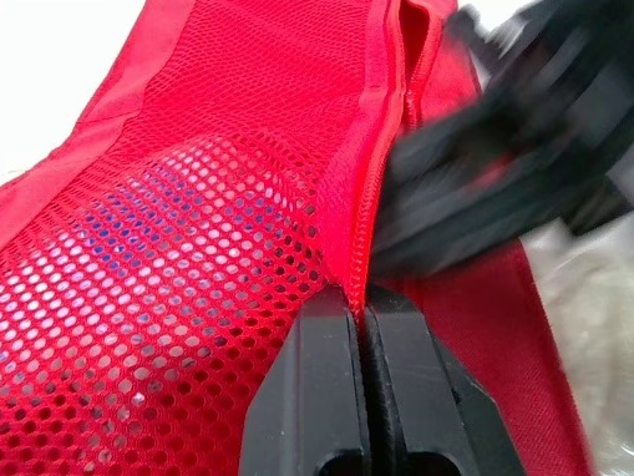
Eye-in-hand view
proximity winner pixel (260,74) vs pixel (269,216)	Pixel (269,216).
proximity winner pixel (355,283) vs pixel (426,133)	Pixel (355,283).
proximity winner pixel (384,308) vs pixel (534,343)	Pixel (384,308).
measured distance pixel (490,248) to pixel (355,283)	43 mm.
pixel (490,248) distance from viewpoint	115 mm.
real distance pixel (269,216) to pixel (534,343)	77 mm.
